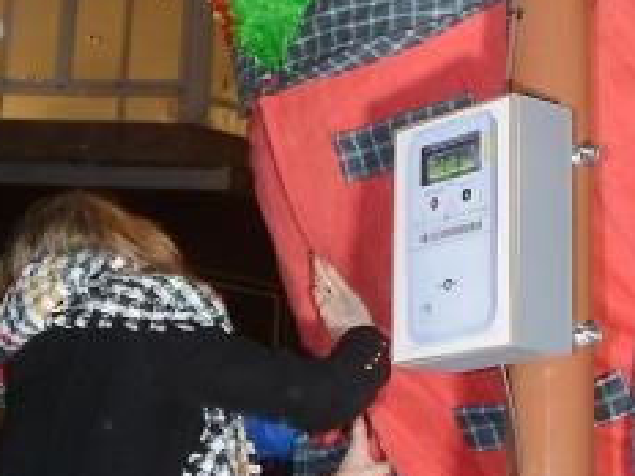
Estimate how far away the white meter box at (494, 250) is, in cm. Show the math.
Edges: (483, 101), (481, 371)
Actual size ≈ 33.3 cm
Size in pixels = √((483 − 481)² + (371 − 101)²) = 270 px
Focal length ≈ 1530 px
Distance = focal length × actual size / size in pixels = 1530 × 33.3 / 270 = 188.7 cm
